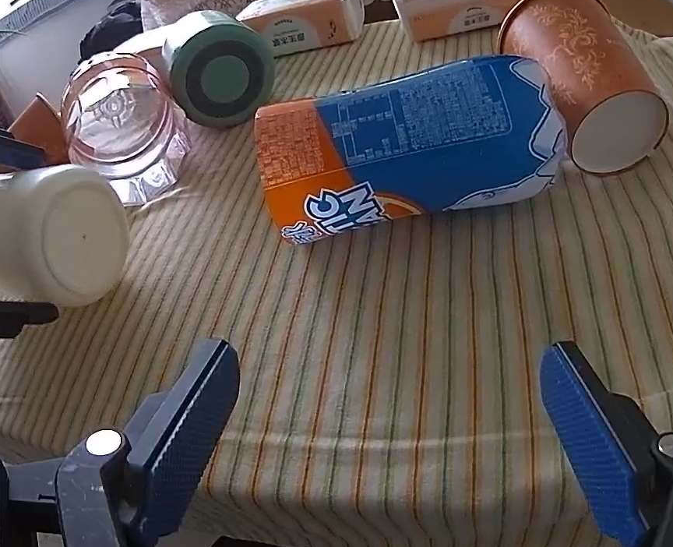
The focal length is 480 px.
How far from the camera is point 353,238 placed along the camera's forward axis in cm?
22.8

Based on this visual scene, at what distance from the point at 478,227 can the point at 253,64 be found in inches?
8.01

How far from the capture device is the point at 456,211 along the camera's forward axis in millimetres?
220

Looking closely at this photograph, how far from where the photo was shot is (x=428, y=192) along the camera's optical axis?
0.619ft

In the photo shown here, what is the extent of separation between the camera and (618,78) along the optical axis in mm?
167

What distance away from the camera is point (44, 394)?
0.211 m

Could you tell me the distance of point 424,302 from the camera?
0.630ft

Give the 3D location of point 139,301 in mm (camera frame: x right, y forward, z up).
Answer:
(-104, 238, -17)

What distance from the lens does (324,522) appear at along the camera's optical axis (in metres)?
0.158

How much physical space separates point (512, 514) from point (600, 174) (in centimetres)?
16.0

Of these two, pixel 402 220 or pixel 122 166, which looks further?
pixel 122 166

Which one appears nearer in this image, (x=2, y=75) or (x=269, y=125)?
(x=269, y=125)

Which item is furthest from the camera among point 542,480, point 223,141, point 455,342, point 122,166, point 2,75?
point 2,75

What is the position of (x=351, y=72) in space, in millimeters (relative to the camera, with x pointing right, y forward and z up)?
(10, 350, 155)

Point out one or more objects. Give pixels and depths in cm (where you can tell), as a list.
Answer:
- striped tablecloth [464,301]: 18.5 cm
- green canister [219,79]: 30.7 cm
- clear pink jar [125,126]
- patterned orange paper cup [589,87]: 17.3 cm
- orange-and-blue snack bag [410,149]: 17.9 cm

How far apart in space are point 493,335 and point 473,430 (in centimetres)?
3.9

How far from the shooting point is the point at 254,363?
0.195m

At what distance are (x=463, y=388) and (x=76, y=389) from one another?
0.589 ft
